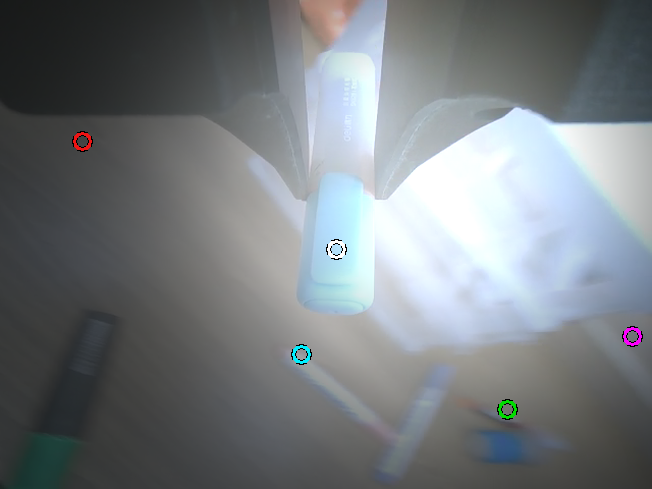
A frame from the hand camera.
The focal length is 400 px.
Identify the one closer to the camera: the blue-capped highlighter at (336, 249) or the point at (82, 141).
blue-capped highlighter at (336, 249)
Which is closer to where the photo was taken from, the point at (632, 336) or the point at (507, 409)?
point at (507, 409)
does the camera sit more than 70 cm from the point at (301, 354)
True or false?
false
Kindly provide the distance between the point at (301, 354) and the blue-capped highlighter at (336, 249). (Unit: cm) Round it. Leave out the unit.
22
